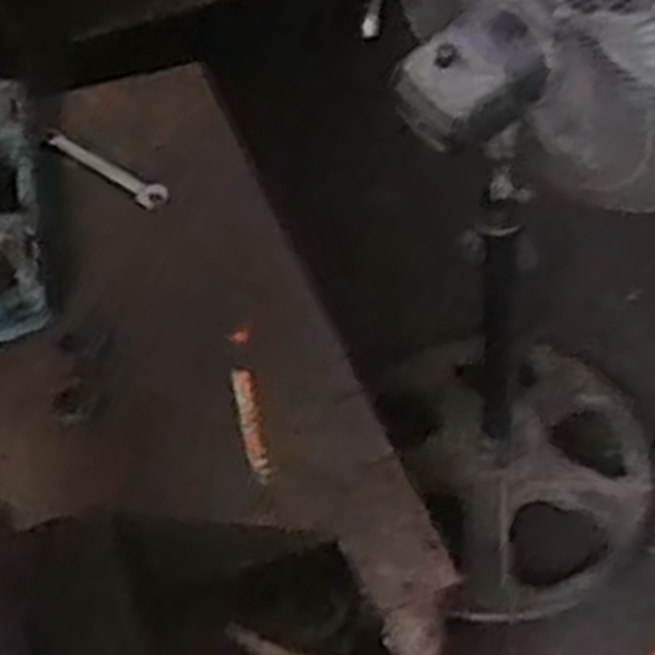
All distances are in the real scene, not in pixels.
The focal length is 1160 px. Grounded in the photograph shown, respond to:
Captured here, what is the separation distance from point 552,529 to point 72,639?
134.2 centimetres

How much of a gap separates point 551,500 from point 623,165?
1.938 ft

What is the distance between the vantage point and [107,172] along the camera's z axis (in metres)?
1.062

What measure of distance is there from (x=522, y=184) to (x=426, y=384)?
55.6cm

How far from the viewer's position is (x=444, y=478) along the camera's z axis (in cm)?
173.5

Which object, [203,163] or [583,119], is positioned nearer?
[203,163]

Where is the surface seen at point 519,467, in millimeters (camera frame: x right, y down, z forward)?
(286, 209, 1727)

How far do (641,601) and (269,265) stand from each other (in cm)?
95.6

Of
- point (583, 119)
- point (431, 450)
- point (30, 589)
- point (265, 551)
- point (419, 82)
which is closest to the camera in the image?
point (30, 589)

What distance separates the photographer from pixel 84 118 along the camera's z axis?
45.36 inches

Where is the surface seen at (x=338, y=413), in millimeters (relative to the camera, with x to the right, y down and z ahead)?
(9, 64, 870)

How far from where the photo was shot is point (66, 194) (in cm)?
100.4

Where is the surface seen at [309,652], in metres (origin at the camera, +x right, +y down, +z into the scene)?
(-0.007, 0.142, 0.521)

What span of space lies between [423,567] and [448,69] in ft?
1.771

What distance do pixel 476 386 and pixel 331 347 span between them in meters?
0.991

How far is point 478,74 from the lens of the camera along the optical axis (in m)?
1.131

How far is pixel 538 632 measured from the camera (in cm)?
161.9

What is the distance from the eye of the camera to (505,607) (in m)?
1.632

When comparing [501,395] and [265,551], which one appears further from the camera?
[501,395]

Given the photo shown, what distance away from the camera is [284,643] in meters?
0.520

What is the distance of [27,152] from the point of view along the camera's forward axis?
0.990 metres

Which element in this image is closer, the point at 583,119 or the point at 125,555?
the point at 125,555

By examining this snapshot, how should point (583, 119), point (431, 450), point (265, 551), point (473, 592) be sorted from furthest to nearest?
point (431, 450)
point (473, 592)
point (583, 119)
point (265, 551)
